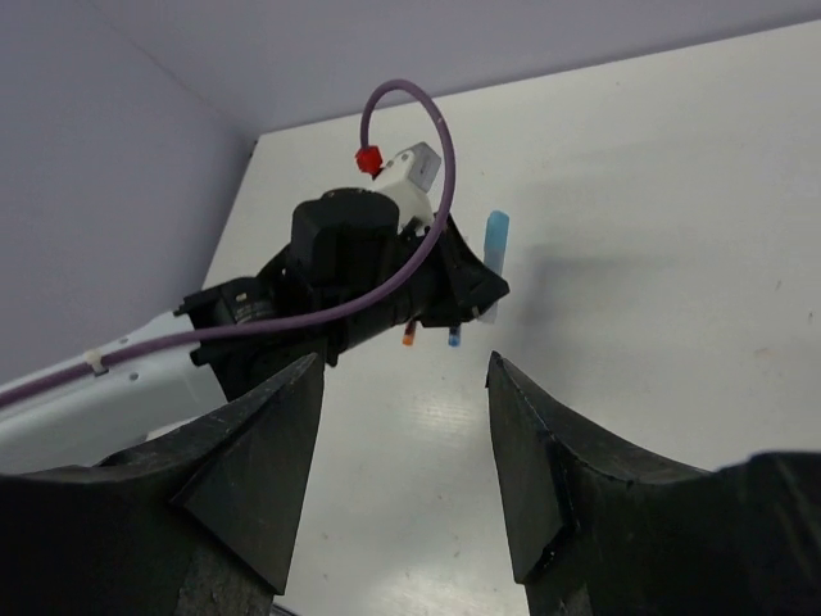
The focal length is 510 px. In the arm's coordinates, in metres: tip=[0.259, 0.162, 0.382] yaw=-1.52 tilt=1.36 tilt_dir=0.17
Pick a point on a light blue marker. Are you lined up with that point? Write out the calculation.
Light blue marker: at (497, 227)
Spot straight below the gripper: (632, 491)
Error right in the image: about -0.077 m
Error up in the image: about 0.254 m
Image right, in the arm's axes = (cos(yaw), sin(yaw)) = (cos(-1.52), sin(-1.52)) = (0.051, -0.999)
Image up, in the arm's axes = (-sin(yaw), cos(yaw)) = (0.999, 0.051)
Move = error right * image right + error up * image up = -0.077 * (0.051, -0.999) + 0.254 * (0.999, 0.051) = (0.250, 0.090) m
New position = tip + move = (0.259, 0.162) + (0.250, 0.090) = (0.509, 0.252) m
Length of the move = sqrt(0.250^2 + 0.090^2) = 0.266 m
Lined up (within 0.02 m)? 0.266 >= 0.02, so no
